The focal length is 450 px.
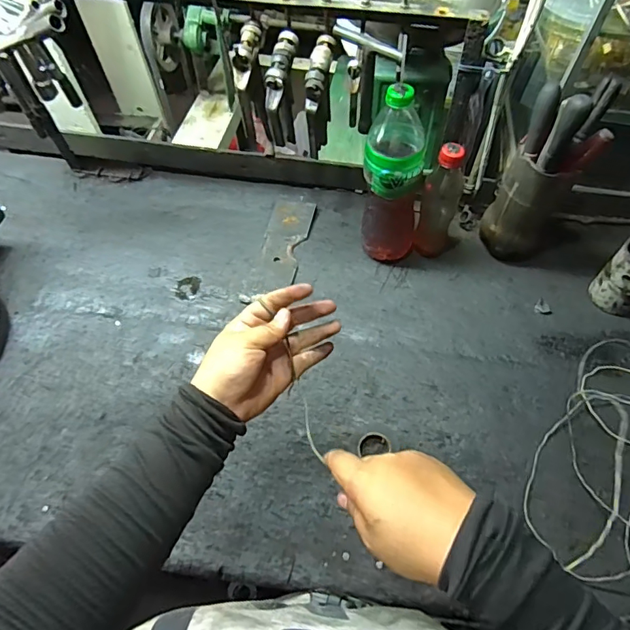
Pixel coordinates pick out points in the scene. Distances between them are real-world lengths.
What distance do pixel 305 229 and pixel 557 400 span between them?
0.45m

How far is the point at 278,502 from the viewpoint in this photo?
55.0 centimetres

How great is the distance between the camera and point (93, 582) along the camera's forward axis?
0.33 metres

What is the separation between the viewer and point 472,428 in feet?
1.87

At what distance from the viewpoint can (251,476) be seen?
566 millimetres

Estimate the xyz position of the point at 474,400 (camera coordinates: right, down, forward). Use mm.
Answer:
(210, 109, 585)

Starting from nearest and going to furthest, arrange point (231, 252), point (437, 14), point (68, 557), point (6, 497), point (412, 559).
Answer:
point (412, 559) < point (68, 557) < point (437, 14) < point (6, 497) < point (231, 252)

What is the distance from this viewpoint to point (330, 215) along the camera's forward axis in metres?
0.76

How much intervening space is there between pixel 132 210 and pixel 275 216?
251 mm

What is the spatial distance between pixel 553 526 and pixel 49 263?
2.581 ft

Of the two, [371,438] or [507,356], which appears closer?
[371,438]

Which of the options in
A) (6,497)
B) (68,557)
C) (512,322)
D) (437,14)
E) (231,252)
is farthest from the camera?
(231,252)

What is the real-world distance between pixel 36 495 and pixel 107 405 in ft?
0.38

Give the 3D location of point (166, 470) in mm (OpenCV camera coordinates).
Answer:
(-108, 113, 356)

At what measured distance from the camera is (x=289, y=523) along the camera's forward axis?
0.54 m

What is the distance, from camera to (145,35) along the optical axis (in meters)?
0.84

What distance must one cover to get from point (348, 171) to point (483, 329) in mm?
350

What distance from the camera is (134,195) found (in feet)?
2.65

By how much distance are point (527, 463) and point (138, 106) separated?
127.1 cm

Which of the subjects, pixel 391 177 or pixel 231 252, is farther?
pixel 231 252

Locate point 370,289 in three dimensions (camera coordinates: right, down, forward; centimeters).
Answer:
(8.7, -4.0, 68.1)

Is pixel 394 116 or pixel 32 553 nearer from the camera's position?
pixel 32 553

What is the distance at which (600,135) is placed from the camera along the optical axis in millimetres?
511
